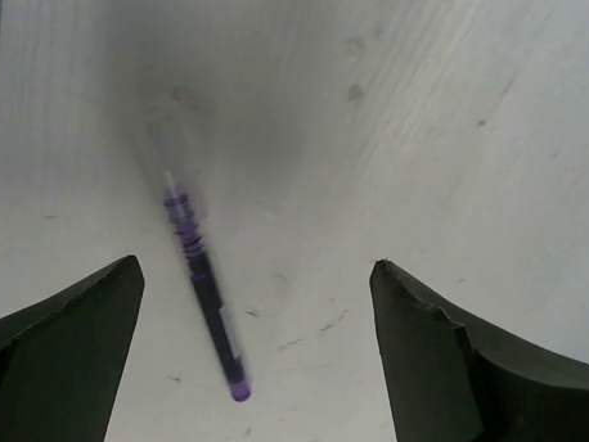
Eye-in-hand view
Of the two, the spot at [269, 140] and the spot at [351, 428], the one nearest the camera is the spot at [269, 140].
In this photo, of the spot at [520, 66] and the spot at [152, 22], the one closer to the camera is the spot at [152, 22].
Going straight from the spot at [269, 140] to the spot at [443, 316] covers 9.1 cm.
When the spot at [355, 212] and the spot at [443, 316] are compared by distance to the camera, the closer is the spot at [443, 316].
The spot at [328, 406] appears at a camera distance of 25.5 cm.
